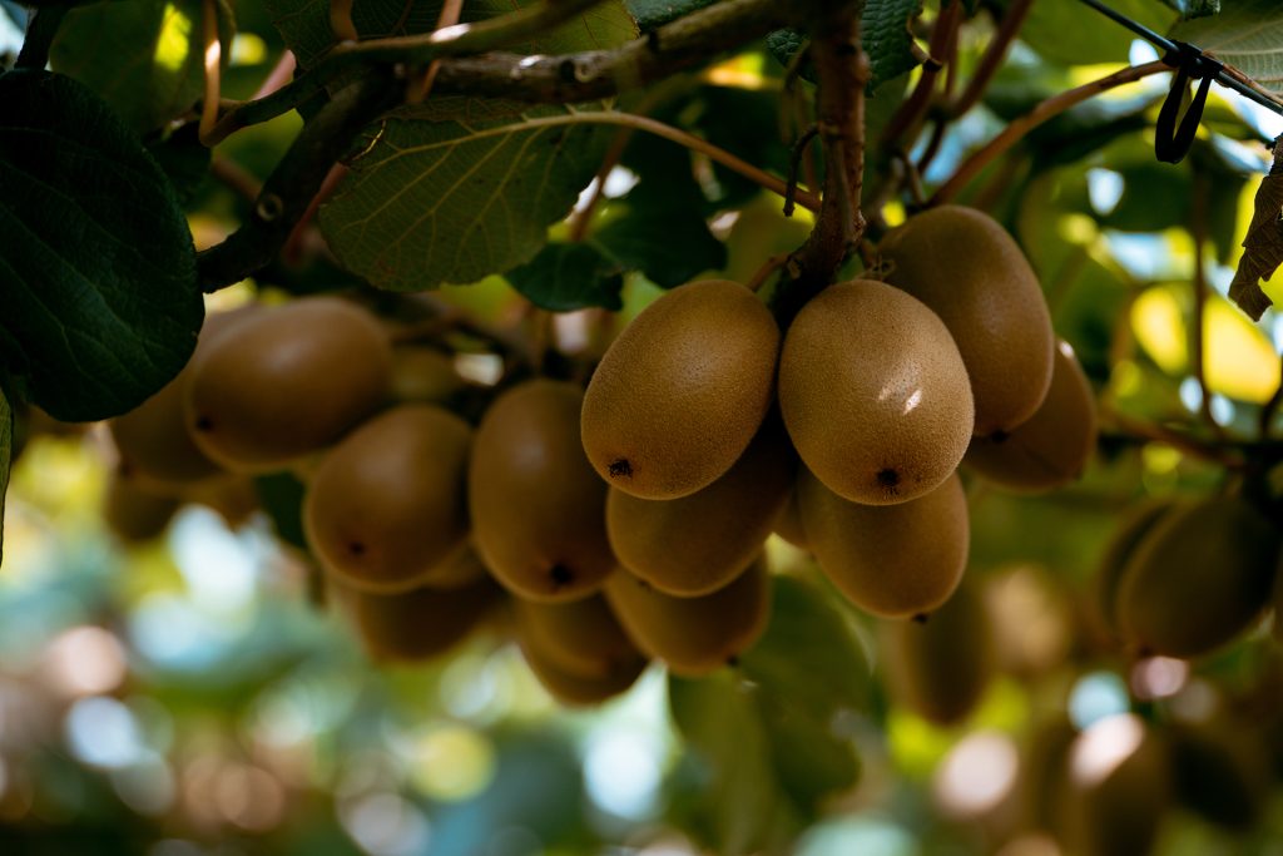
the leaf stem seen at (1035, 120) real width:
5 mm
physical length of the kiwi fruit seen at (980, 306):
65 mm
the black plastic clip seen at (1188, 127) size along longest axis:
34 mm
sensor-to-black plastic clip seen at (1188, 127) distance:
573 mm
